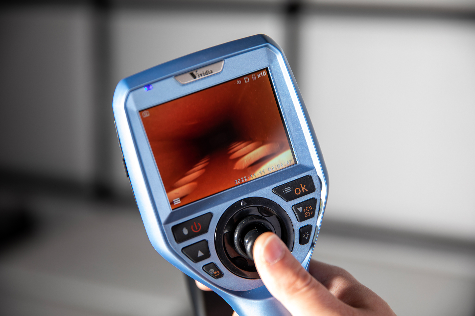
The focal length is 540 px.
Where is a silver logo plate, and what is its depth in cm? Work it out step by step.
Position in the image: (200, 73)
Edges: (178, 80), (224, 63)
Size in pixels = √((224 − 178)² + (80 − 63)²) = 49 px
True size ≈ 2.6 cm
Distance = focal length × true size / size in pixels = 540 × 2.6 / 49 = 28.7 cm
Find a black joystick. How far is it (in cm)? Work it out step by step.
Position in the image: (247, 232)
Edges: (222, 262), (277, 204)
Size in pixels = √((277 − 222)² + (262 − 204)²) = 80 px
True size ≈ 4.3 cm
Distance = focal length × true size / size in pixels = 540 × 4.3 / 80 = 29.0 cm
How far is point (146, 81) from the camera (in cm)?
27.7
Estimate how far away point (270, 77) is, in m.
0.30
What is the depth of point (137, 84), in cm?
27.6
